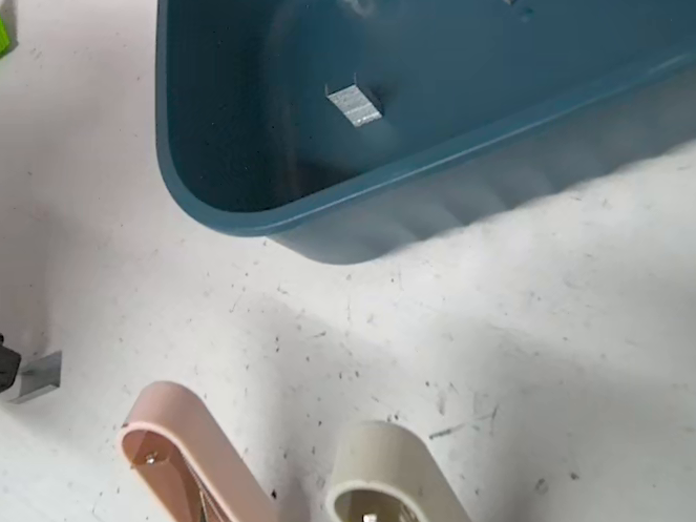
Q: Tell me which of the cream stapler at column 391, row 492 and the pink stapler at column 199, row 476 sits nearer to the lens.
A: The cream stapler.
Q: Tell me which of the point at column 461, row 34 and the point at column 631, row 441 sits nearer to the lens.
A: The point at column 631, row 441.
Q: Tell me which of the point at column 248, row 430 and the blue tub at column 521, row 148 sits nearer to the lens.
A: The blue tub at column 521, row 148.
Q: Tell me which of the point at column 378, row 488 and the point at column 586, row 258 sits nearer to the lens.
A: The point at column 378, row 488.
Q: Tell me which of the point at column 344, row 515 and the point at column 479, row 14 sits nearer to the lens.
A: The point at column 344, row 515.
